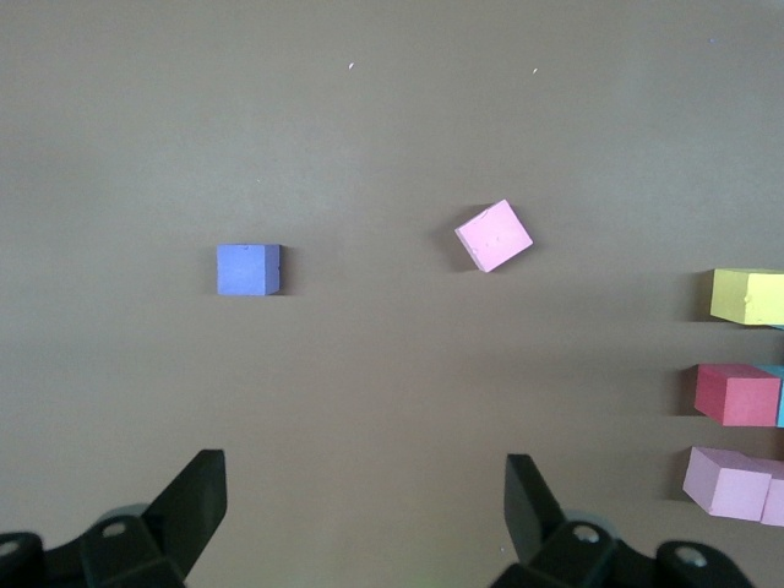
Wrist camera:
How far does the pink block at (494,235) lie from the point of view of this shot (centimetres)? 53.6 centimetres
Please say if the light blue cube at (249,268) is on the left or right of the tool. left
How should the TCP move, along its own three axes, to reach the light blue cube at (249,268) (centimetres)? 16.5 centimetres left / 6.3 centimetres up / 40.9 centimetres forward
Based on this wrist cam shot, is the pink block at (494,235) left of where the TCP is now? no
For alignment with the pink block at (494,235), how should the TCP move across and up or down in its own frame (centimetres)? 12.1 centimetres right / 10.1 centimetres up
